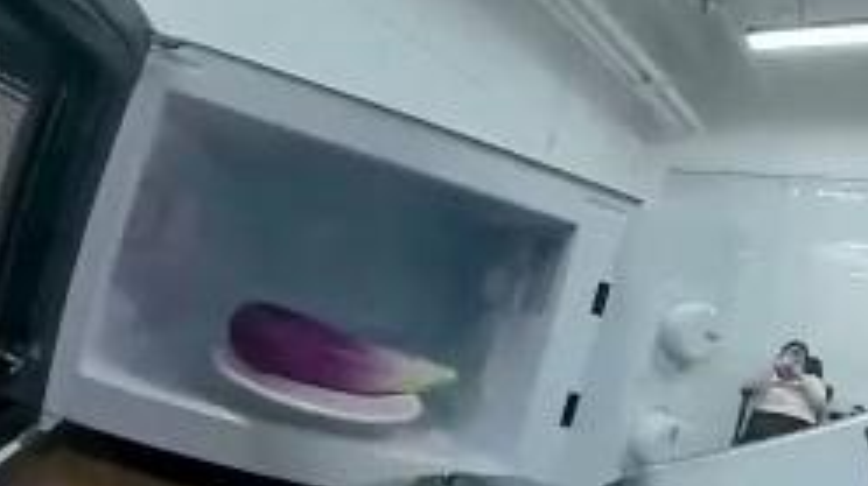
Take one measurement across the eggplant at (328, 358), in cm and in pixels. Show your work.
True size ≈ 14.7 cm
Endpoints: (228, 325), (424, 390)
Apparent size = √((424 - 228)² + (390 - 325)²) = 206 px
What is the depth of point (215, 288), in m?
0.501
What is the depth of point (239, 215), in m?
0.522
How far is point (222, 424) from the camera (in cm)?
28.2
